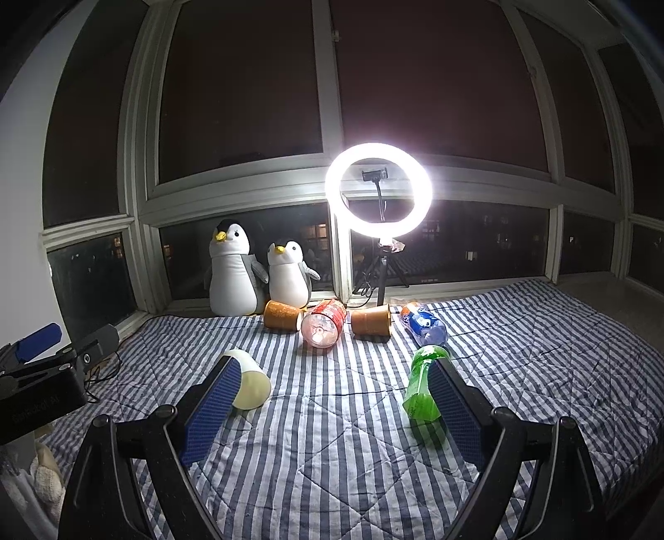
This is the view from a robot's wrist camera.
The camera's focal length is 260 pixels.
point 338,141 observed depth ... 67.0 centimeters.
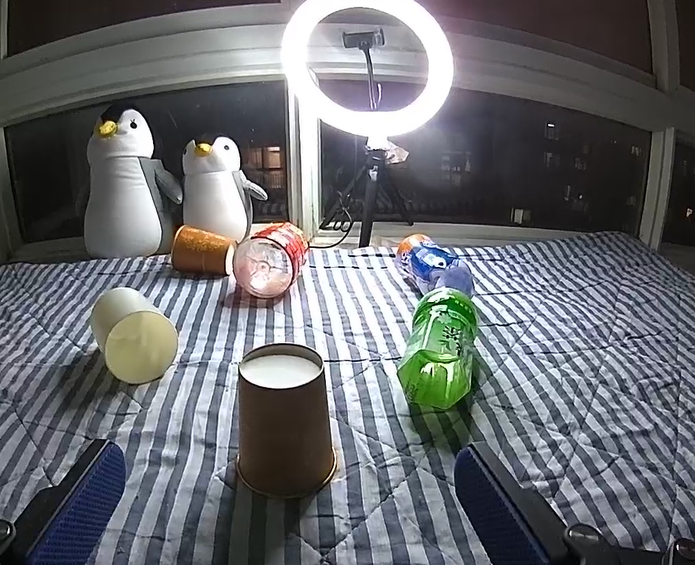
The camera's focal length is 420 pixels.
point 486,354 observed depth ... 43.9 centimeters.
